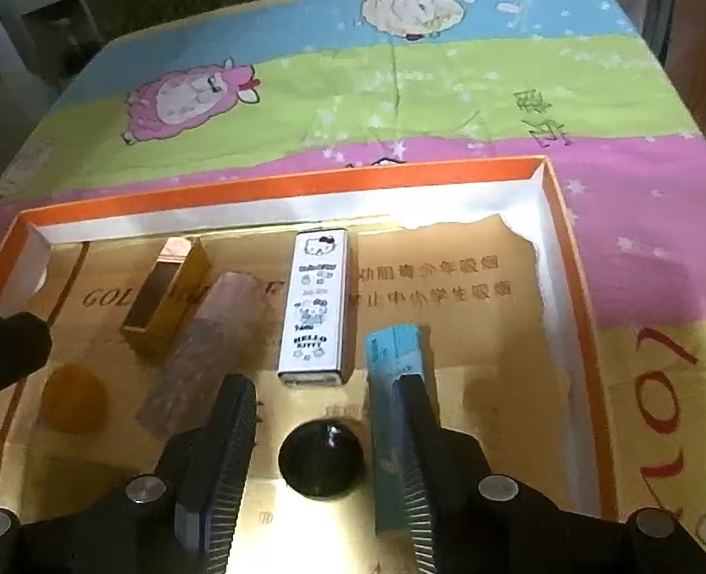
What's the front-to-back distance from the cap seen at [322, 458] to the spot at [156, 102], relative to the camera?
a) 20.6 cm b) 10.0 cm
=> a) 20.6 cm
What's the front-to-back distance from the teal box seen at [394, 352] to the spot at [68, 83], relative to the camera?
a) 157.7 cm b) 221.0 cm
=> a) 157.7 cm
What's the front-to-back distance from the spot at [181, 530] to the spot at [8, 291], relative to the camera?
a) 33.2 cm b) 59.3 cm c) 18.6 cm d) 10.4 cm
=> c) 18.6 cm
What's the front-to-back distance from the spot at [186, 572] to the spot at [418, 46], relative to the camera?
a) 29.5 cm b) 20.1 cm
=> a) 29.5 cm
